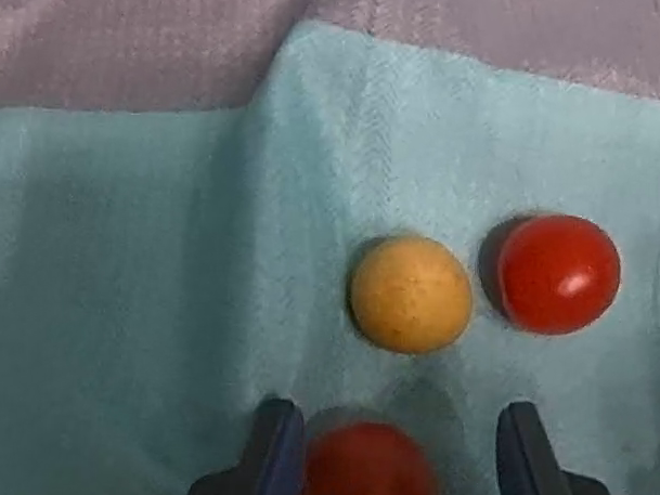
### Suppose the fingers open to 1 cm. Is the yellow fruit at (410, 294) too wide to slip between them?
yep

### Using the wrist camera's axes, express the position of the small red tomato at (367, 491) relative to the yellow fruit at (410, 294) as left/right, up/down and forward/back distances. Measure in cm. Count left and down and forward as positive.
0.8, 3.7, -1.8

